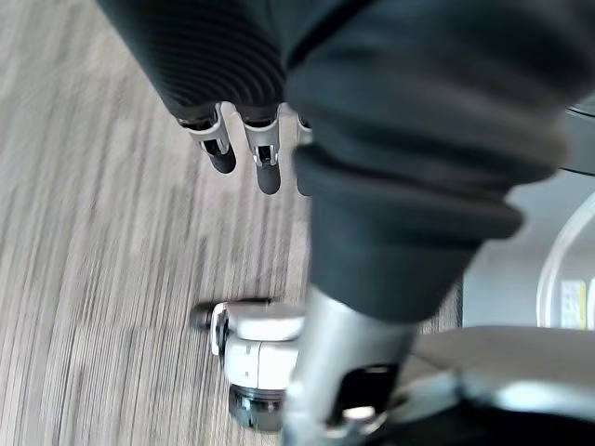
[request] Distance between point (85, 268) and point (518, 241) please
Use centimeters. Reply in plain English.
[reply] The real-world distance between point (85, 268) and point (518, 241) is approximately 73.4 cm.
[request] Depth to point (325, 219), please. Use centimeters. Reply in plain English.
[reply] The camera is separated from point (325, 219) by 7.2 cm.
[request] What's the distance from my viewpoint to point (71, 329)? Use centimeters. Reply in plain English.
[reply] Point (71, 329) has a depth from the camera of 49.7 cm.
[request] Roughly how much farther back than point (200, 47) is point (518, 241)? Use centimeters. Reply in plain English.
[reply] From the viewpoint, point (518, 241) is farther than point (200, 47) by approximately 40.8 cm.
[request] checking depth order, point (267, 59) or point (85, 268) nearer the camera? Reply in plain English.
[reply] When point (267, 59) and point (85, 268) are compared by distance to the camera, the closer is point (267, 59).
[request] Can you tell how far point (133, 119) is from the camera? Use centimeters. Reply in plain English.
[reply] From the lens, point (133, 119) is about 52.5 cm away.
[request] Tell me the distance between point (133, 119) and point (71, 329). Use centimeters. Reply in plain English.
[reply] The straight-line distance between point (133, 119) and point (71, 329) is 38.3 cm.
